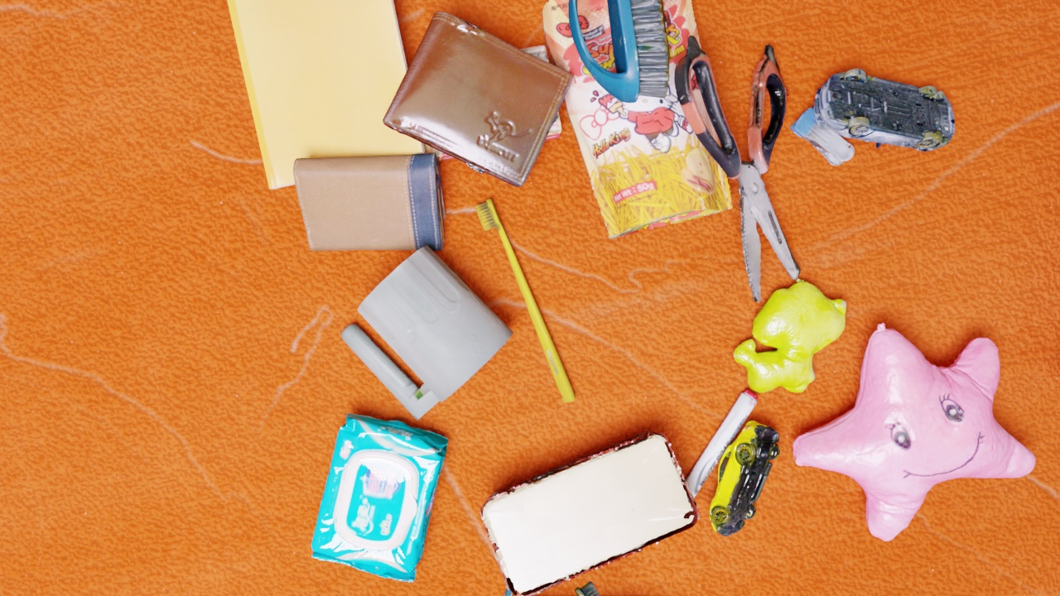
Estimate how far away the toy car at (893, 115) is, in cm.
64.2
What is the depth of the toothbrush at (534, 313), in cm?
66.1
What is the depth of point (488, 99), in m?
0.59
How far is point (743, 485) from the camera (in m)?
0.65
